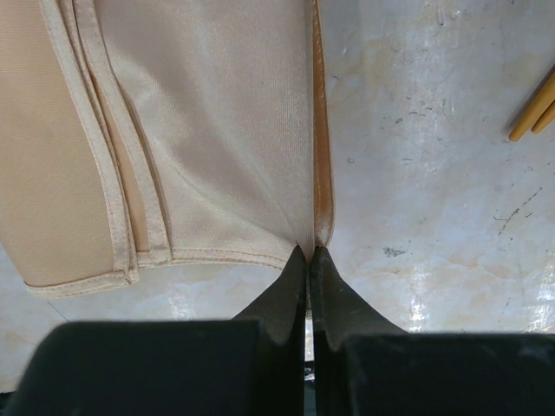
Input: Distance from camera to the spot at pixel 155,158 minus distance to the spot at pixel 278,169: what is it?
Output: 0.029 m
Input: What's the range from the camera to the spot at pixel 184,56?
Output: 0.146 m
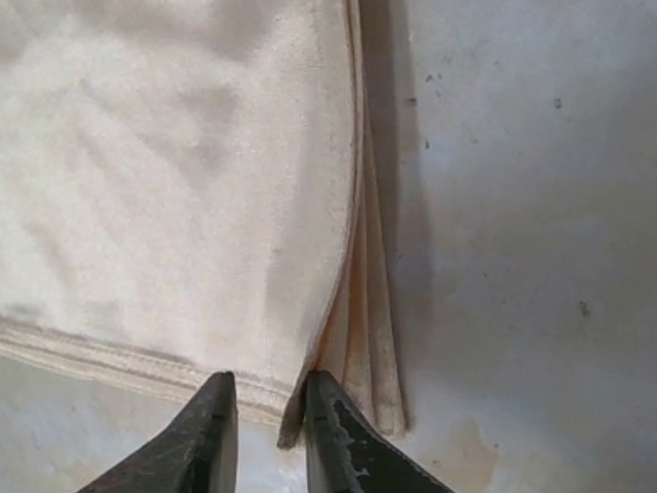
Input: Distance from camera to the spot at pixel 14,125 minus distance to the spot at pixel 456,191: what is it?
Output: 0.071 m
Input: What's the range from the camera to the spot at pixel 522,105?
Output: 0.127 m
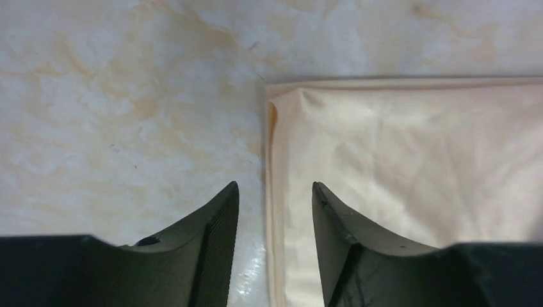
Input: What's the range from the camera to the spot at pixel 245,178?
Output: 0.202 m
